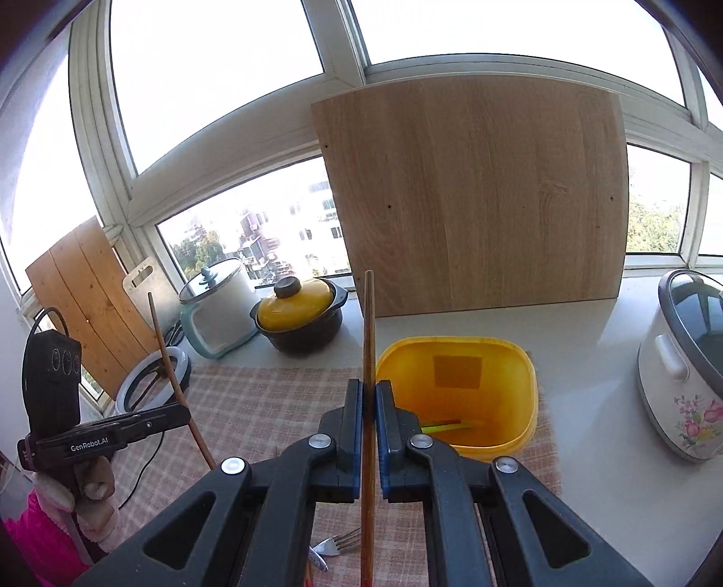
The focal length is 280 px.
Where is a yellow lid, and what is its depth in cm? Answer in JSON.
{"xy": [294, 302], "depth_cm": 46.8}
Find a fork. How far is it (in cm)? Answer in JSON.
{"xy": [337, 545], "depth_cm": 22.8}
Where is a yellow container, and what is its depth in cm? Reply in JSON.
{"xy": [475, 382], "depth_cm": 27.4}
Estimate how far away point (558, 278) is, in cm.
41.5
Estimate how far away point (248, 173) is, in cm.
47.5
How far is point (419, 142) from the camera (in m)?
0.356
